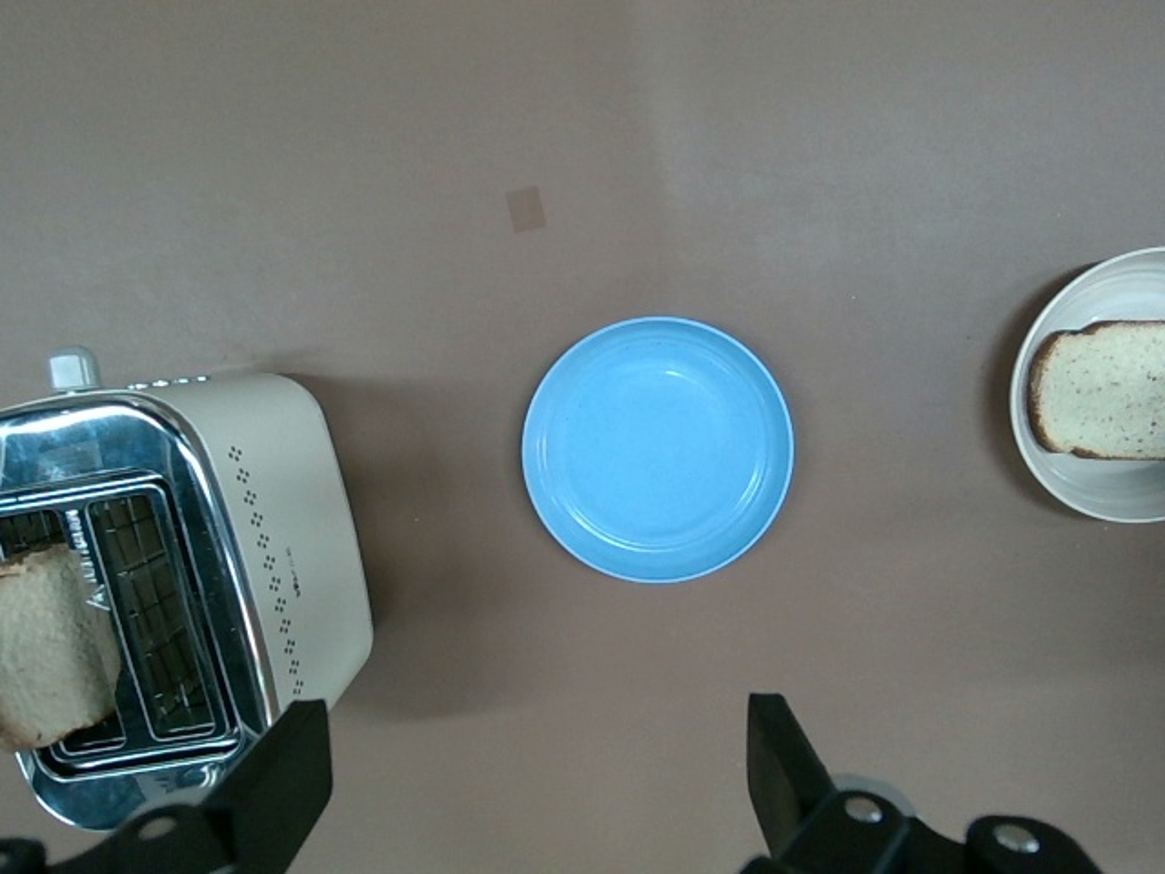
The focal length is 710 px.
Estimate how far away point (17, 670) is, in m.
0.357
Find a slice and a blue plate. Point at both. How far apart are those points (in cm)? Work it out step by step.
Slice: at (1098, 377), depth ≈ 50.7 cm
Blue plate: at (658, 437), depth ≈ 53.2 cm
Offset across the image ≈ 32.1 cm
Depth offset = 53.2 − 50.7 = 2.5 cm
Total distance = √(offset across the image² + depth offset²) = √(32.1² + 2.5²) = 32.2 cm
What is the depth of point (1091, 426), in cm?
51.3
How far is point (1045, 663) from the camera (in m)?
0.562
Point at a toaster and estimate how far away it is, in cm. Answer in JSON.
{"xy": [195, 496], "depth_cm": 36.8}
